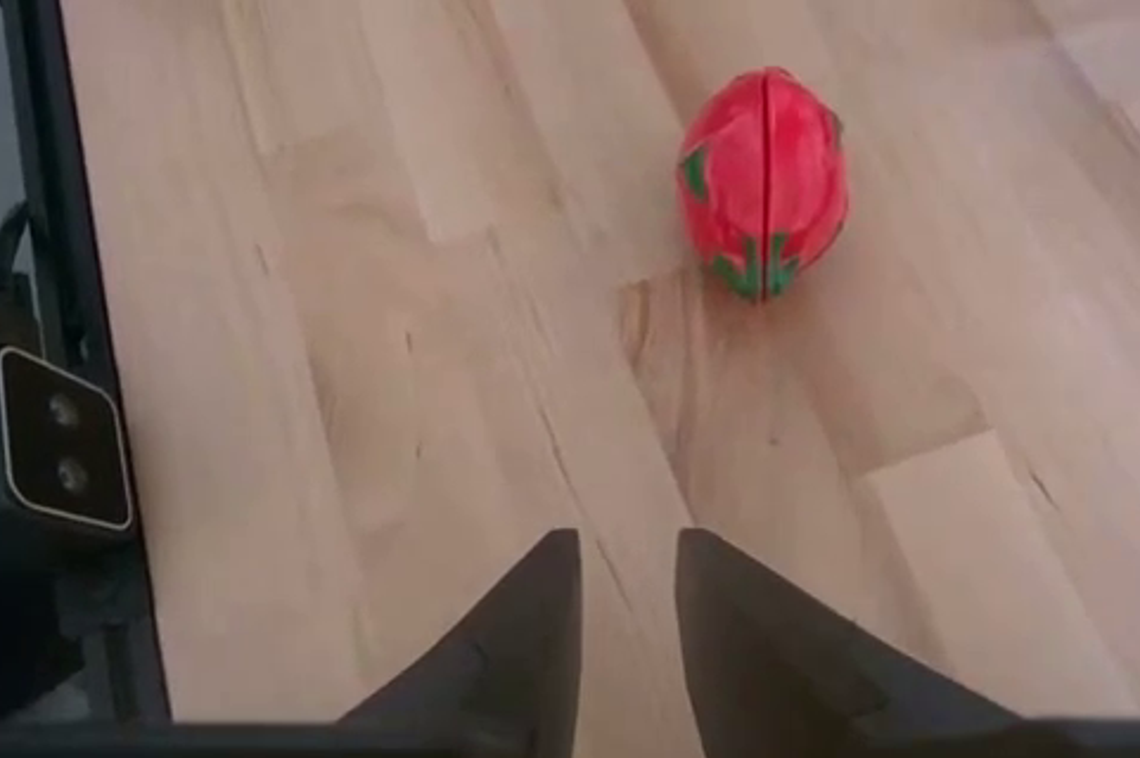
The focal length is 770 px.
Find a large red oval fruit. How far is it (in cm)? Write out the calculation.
Pixel: (764, 157)
Edge pixels: (697, 245), (831, 111)
Span in pixels = sqrt((831 - 697)^2 + (245 - 111)^2) = 190 px
True span: about 5.3 cm
Distance = focal length * true span / span in pixels = 770 * 5.3 / 190 = 21.5 cm
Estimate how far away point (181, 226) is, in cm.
25.4
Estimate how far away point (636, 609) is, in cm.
21.0
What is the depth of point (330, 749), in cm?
3.4
